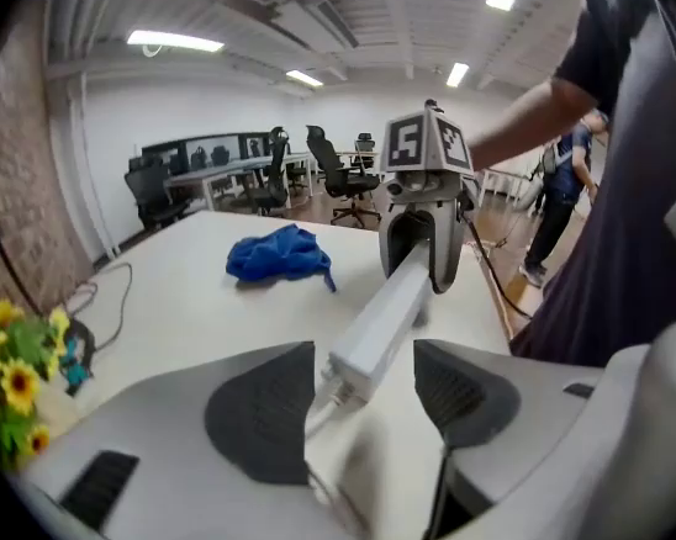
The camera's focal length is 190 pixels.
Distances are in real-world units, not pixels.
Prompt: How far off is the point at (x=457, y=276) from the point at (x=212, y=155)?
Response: About 435.0 cm apart.

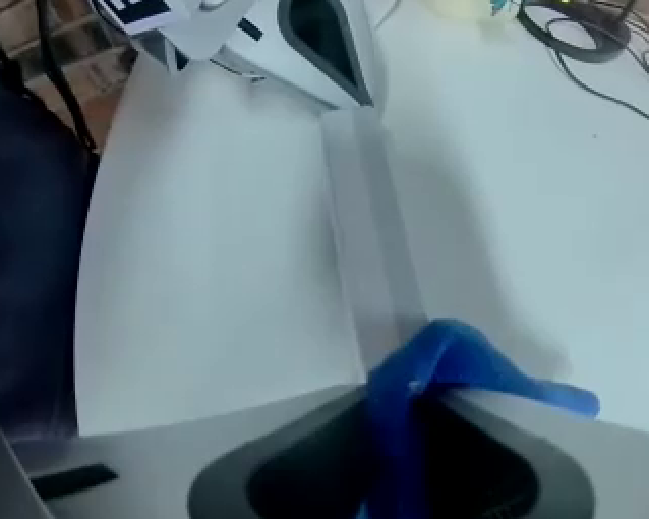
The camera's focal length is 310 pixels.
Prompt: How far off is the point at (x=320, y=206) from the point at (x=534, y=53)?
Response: About 29.7 cm apart.

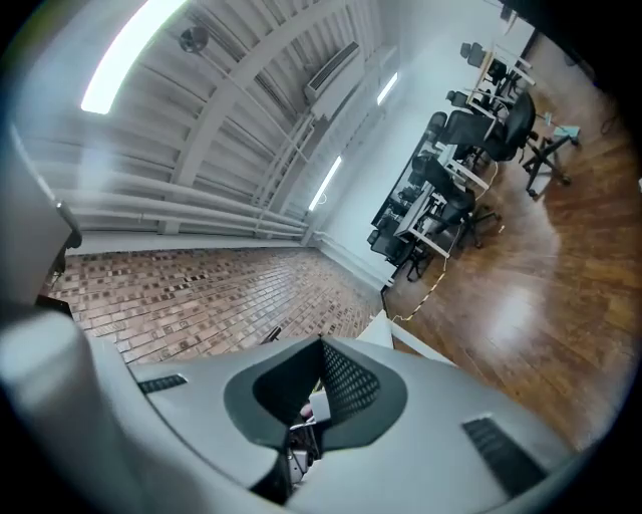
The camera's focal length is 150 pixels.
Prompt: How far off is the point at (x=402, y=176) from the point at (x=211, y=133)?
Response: About 404.1 cm apart.

